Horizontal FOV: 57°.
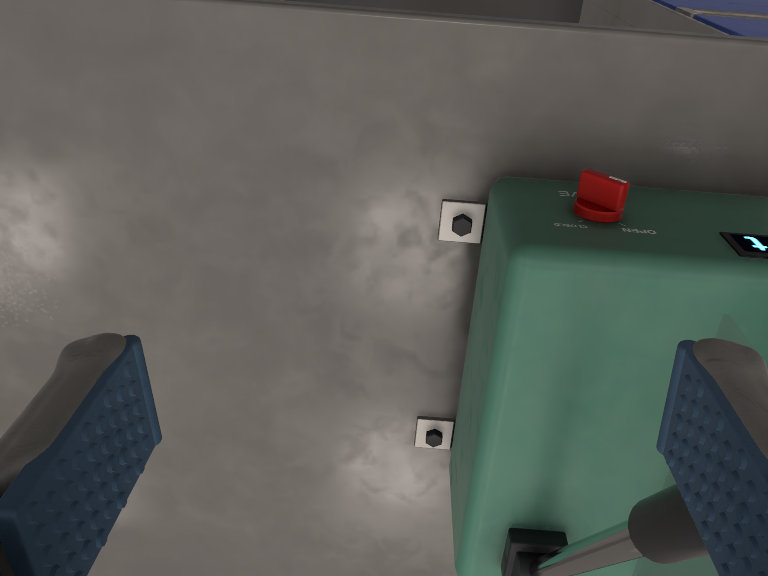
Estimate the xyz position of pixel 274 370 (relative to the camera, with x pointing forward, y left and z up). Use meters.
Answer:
(0.598, 0.092, -0.069)

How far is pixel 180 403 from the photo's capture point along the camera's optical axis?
2.030 feet

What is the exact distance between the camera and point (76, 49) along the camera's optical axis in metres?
0.478

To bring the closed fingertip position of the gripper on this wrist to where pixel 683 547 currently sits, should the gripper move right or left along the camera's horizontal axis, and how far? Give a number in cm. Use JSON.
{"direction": "right", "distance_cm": 10.1}

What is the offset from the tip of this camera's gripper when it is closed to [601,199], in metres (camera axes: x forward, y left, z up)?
(0.299, -0.128, 0.073)

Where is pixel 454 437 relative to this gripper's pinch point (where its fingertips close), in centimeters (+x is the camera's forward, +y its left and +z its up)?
(46.5, -5.5, -10.7)

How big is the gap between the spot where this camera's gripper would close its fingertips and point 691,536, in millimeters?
156

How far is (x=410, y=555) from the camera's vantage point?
0.698m

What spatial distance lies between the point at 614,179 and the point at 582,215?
28 millimetres

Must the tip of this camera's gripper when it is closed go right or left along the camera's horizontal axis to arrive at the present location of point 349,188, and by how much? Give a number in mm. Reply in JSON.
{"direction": "left", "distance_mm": 29}

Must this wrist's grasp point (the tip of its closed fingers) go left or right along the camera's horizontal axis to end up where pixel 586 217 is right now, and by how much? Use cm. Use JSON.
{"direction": "right", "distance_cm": 11.9}

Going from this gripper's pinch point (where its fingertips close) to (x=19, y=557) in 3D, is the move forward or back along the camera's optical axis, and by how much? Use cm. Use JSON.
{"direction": "back", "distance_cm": 3.8}

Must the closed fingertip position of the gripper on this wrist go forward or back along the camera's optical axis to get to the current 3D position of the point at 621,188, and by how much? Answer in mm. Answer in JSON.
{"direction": "forward", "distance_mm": 287}

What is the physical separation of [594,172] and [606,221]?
31mm

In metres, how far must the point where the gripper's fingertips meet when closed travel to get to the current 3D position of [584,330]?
0.302

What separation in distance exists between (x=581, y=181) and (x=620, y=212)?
3.0 cm

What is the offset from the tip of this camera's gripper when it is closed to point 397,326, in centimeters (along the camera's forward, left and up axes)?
(43.7, -0.7, -1.2)

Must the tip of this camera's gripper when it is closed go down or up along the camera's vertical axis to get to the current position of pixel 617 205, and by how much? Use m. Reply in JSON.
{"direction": "up", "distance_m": 0.068}

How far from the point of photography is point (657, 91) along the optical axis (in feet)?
1.559

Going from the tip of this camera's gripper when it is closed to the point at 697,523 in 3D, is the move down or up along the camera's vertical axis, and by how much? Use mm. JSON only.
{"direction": "down", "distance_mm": 20}
